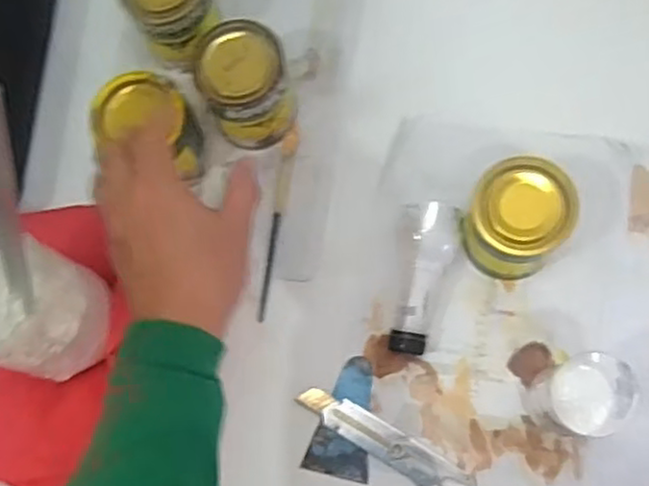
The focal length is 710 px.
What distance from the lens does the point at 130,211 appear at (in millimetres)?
430

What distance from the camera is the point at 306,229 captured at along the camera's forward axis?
60.4cm

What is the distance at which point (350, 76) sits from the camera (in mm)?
637

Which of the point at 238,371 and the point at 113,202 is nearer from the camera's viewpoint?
the point at 113,202

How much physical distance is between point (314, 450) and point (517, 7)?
408 mm

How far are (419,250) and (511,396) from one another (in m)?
0.14

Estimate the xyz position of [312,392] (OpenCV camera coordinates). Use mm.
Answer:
(-11, 123, 561)

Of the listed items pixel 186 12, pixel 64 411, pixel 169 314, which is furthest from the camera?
pixel 186 12

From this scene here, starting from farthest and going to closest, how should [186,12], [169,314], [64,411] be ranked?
[186,12]
[64,411]
[169,314]

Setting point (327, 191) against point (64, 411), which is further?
point (327, 191)

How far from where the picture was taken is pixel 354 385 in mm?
562

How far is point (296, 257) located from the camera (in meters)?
0.60

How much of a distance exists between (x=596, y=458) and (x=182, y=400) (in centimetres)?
33.6

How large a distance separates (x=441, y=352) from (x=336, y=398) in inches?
3.66

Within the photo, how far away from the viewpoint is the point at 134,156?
0.45 meters

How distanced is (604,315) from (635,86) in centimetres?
19.5

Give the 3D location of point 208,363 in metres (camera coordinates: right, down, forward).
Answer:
(-0.067, 0.070, 0.396)

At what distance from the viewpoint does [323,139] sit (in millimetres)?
620

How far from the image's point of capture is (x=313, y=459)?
0.55 meters

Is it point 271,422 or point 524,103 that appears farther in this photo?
point 524,103

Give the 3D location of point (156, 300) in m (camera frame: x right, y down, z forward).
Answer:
(-0.098, 0.035, 0.409)

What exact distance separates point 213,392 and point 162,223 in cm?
10.3

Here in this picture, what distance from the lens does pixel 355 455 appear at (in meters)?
0.55
